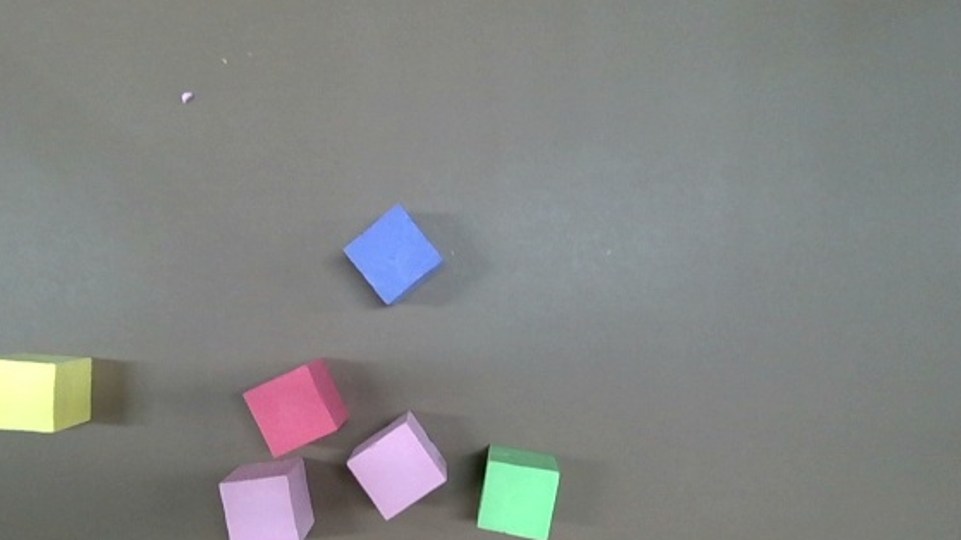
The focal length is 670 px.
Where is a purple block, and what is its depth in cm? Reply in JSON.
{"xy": [267, 497], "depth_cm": 55.2}
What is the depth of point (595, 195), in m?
0.578
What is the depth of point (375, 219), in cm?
58.8
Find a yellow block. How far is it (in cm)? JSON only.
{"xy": [33, 392], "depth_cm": 55.0}
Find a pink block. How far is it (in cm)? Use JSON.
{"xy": [396, 463], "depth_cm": 55.0}
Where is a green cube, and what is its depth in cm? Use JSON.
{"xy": [523, 478], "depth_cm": 55.2}
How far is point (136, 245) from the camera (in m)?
0.597
